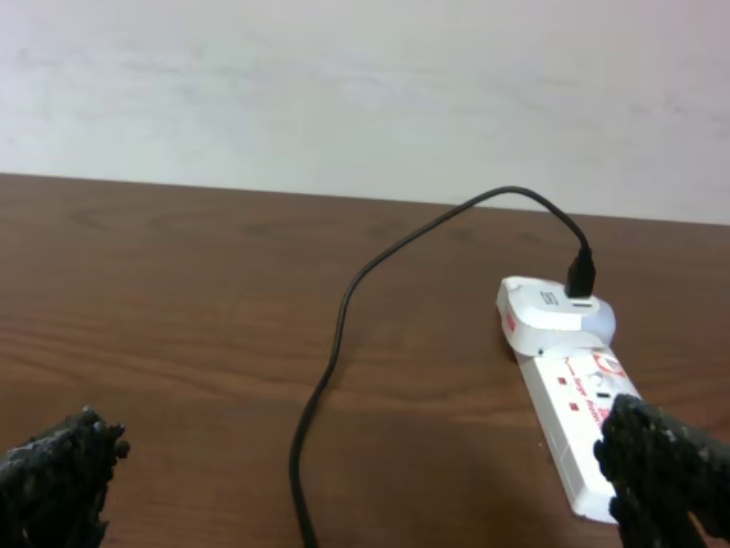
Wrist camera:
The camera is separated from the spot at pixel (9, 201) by 547mm.
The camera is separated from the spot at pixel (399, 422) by 314mm.
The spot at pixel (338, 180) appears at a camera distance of 605mm.
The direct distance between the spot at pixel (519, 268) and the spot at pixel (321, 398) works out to 257mm.
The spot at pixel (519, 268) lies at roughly 489mm from the camera.
